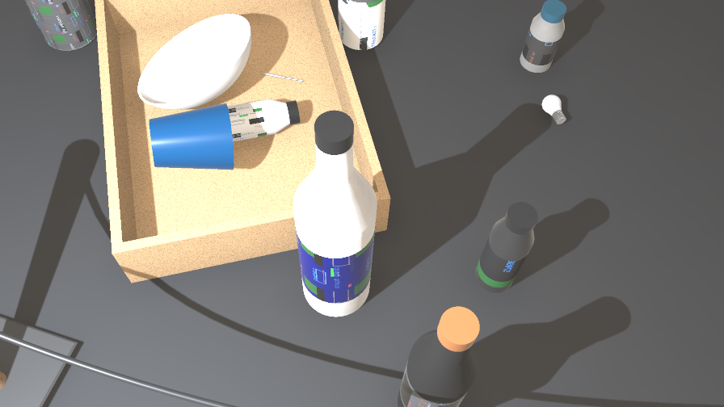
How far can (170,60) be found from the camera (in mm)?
913

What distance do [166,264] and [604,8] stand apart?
2.402 feet

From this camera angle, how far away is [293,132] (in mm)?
869

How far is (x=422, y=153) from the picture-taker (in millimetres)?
861

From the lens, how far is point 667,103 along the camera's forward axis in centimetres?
91.5

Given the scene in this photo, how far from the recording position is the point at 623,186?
0.844 meters

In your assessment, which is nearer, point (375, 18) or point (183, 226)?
point (183, 226)

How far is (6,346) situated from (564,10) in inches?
30.06

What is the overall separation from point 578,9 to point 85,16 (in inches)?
27.76

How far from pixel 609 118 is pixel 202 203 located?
545 millimetres

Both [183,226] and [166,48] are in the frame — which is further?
[166,48]

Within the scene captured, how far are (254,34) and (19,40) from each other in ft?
1.073

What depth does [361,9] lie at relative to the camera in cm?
87.5

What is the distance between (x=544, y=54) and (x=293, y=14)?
361 mm

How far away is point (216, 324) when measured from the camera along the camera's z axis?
73.9 centimetres

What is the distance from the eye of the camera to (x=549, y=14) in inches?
33.67

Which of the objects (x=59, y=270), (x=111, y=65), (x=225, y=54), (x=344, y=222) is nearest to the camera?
(x=344, y=222)

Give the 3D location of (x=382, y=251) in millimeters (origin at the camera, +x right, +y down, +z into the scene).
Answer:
(24, 57, 789)

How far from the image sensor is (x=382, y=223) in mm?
786

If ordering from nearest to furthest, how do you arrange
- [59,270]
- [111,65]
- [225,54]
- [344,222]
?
[344,222]
[59,270]
[111,65]
[225,54]

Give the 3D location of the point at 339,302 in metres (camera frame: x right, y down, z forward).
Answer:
(-0.024, 0.105, 0.710)

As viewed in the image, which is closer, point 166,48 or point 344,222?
point 344,222

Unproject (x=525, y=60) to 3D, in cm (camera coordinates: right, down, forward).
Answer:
(22.7, -19.9, 92.9)
